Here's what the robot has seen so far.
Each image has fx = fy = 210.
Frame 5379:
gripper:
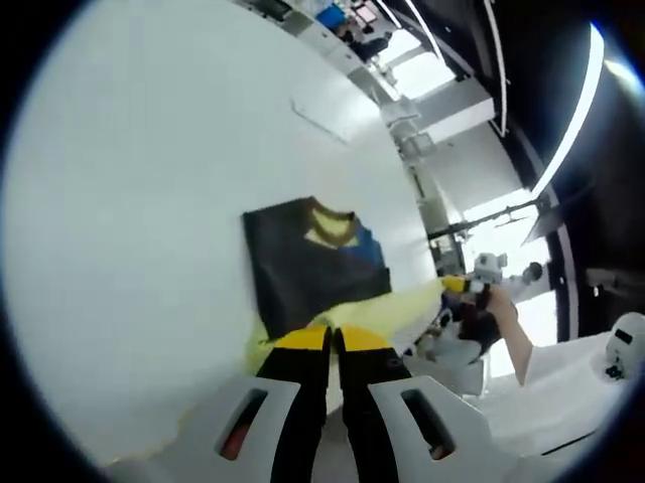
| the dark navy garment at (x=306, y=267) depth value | 292 mm |
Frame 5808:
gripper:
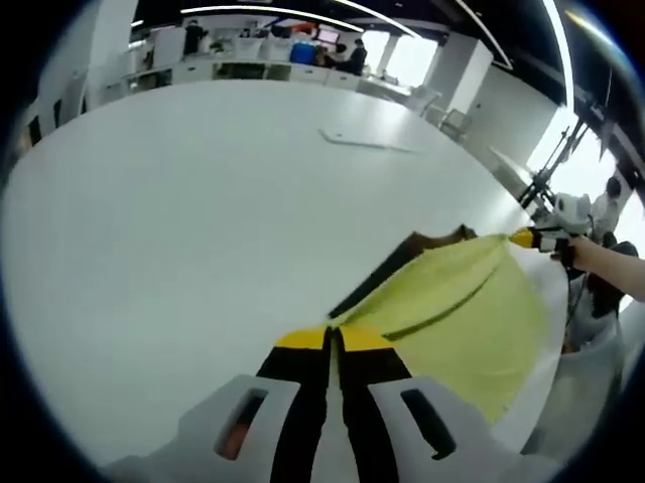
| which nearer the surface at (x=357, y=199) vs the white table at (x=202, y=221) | The white table at (x=202, y=221) |
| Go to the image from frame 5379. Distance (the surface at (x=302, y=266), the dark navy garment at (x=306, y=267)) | 7 mm |
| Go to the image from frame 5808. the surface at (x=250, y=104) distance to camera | 414 mm |
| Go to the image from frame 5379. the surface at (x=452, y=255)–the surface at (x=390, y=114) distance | 1806 mm |
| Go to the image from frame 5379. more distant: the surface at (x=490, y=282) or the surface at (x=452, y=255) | The surface at (x=452, y=255) |
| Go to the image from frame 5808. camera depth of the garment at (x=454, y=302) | 179 mm |
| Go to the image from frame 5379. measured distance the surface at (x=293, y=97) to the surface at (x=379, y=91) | 2646 mm |
